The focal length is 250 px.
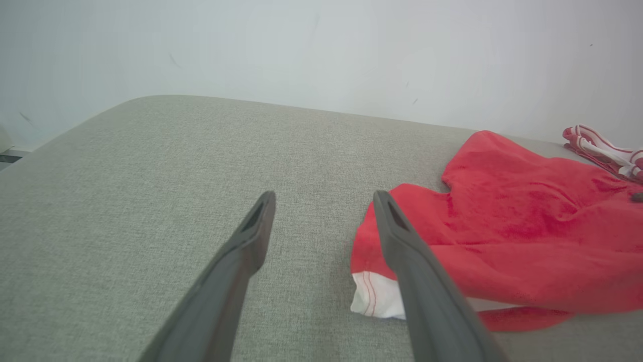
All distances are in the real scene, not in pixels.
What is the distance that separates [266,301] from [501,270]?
0.550 ft

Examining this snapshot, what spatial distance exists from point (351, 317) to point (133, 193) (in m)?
0.223

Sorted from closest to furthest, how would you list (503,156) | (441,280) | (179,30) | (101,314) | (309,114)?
(441,280) → (101,314) → (503,156) → (309,114) → (179,30)

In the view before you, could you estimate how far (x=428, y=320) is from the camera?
6.3 centimetres

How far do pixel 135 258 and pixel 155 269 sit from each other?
0.020 metres

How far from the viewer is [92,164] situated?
25.1cm

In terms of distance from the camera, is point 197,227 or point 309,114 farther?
point 309,114

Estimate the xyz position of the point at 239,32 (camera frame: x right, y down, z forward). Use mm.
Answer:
(-185, -364, 544)

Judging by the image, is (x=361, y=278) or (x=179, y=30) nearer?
(x=361, y=278)

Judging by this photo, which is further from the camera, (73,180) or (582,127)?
(582,127)

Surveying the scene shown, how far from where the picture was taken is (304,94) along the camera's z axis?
0.628 m

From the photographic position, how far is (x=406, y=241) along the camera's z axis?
8.0cm

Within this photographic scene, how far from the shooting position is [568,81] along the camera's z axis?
604mm

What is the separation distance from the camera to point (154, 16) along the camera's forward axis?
517 millimetres

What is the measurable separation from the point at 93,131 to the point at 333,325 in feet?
1.253

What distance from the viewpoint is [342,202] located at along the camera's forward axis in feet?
0.794

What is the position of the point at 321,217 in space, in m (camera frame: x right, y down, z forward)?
(0.001, 0.023, 0.226)

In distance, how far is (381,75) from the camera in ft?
1.981

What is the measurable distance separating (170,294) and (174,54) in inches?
24.19

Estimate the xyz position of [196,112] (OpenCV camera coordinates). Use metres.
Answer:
(-0.192, -0.123, 0.373)

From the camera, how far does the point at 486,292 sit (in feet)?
0.510

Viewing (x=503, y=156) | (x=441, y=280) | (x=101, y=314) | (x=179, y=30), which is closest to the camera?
(x=441, y=280)

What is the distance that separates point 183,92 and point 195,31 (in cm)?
14.8
